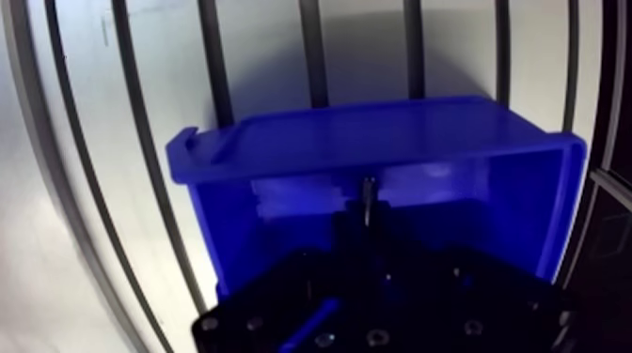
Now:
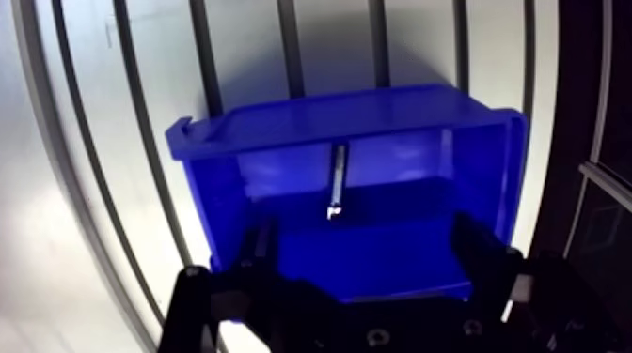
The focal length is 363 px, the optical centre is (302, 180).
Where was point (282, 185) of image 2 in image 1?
[300, 204]
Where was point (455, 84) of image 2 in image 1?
[495, 96]
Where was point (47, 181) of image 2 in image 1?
[36, 190]
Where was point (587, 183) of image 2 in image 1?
[597, 191]
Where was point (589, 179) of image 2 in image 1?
[600, 187]
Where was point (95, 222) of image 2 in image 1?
[91, 237]
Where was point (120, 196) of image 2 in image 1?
[118, 211]
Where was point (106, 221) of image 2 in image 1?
[103, 236]
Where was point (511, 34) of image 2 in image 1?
[555, 41]
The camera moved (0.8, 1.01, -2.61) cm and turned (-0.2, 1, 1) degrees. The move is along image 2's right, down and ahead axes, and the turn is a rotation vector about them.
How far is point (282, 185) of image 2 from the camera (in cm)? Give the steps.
In image 1: (300, 204)
Lens distortion: small
With the camera's turn undone = (300, 204) rotated by (0.2, -1, -1) degrees = (294, 203)
Parallax in y = 203 - 185 = 18 px
Pixels from centre = 203 - 180 = 23 px
Depth = (focal length * move down - pixels from centre * move ahead) / parallax = (363 * 1.01 - 23 * (-2.61)) / 18 = (366.63 - (-60.03)) / 18 = 426.66 / 18 = 23.7 cm
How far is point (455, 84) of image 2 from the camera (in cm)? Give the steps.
In image 1: (495, 96)
Lens distortion: too large to triangulate
Depth by eye ~ 19.9 cm
